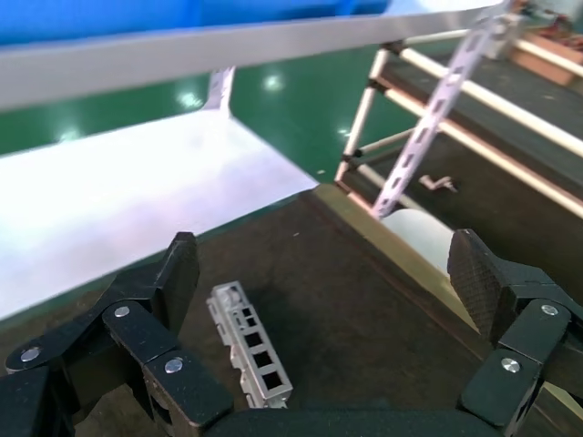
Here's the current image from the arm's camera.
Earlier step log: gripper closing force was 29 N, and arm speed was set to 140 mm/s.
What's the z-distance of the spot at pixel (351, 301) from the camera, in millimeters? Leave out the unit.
458

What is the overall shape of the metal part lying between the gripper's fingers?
Long and narrow, with square openings

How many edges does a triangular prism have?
Nine edges

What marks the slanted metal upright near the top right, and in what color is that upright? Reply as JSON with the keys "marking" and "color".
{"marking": "a row of slots", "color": "silver-grey"}

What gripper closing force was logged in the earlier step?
The logged gripper closing force was 29 N.

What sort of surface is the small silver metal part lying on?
A dark, flat mat-like surface

